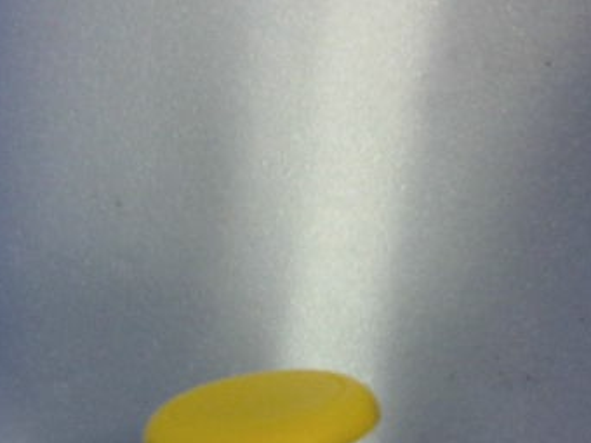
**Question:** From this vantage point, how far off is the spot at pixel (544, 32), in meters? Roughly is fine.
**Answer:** 0.18 m

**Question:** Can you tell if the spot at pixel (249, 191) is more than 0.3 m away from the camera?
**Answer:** No

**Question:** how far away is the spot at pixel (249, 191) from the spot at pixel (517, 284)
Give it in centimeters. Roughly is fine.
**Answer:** 6 cm

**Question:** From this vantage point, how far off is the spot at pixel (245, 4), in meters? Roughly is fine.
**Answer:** 0.17 m

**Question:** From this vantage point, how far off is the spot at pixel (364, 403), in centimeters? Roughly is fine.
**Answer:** 15 cm

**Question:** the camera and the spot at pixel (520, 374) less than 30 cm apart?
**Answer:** Yes

